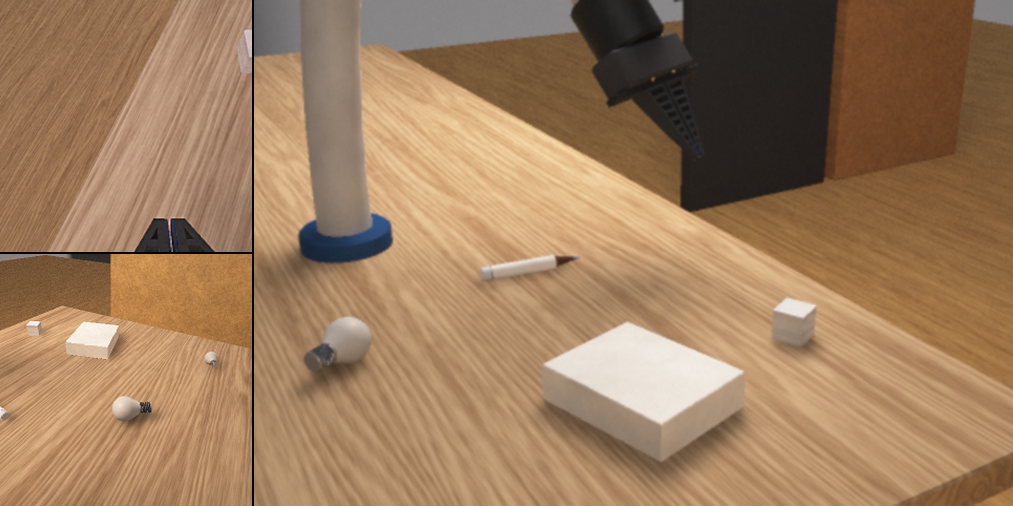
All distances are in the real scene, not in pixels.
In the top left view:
- est. distance point 2,246 to point 37,147: 25.4 centimetres
- more distant of point 218,11 / point 37,147: point 37,147
- point 185,120 range from camera: 26.0 centimetres
- point 2,246 depth: 83.8 centimetres
